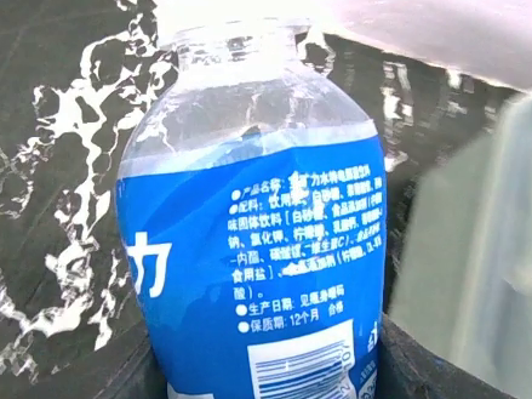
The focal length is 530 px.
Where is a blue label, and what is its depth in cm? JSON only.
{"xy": [257, 233], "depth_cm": 9.0}
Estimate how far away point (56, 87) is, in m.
0.30
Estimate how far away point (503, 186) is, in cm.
24.0
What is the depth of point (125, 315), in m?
0.30
